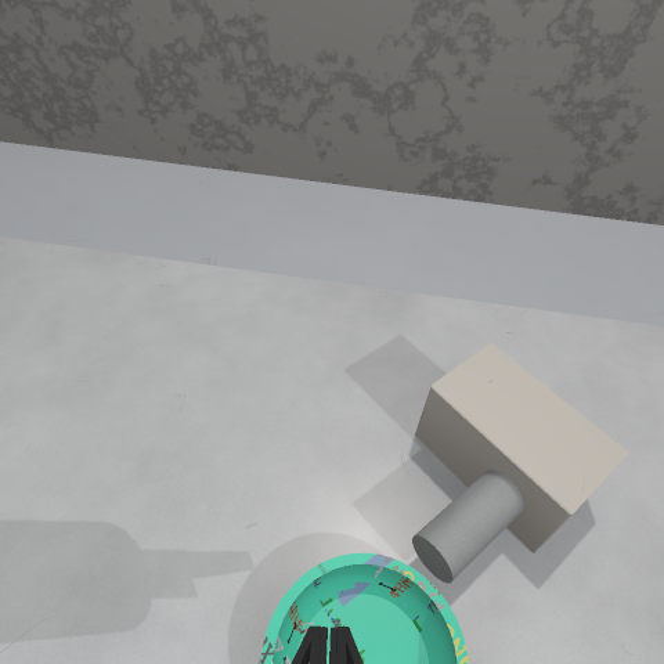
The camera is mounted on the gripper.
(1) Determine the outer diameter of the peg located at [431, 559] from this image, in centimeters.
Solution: 1.9 centimetres
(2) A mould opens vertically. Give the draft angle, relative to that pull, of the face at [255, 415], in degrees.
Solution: 90 degrees
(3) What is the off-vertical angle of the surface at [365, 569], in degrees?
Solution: 24 degrees
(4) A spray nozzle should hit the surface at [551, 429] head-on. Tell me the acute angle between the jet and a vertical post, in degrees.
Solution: 0 degrees
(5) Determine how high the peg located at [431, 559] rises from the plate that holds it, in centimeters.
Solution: 4.1 centimetres
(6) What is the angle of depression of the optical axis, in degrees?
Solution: 48 degrees
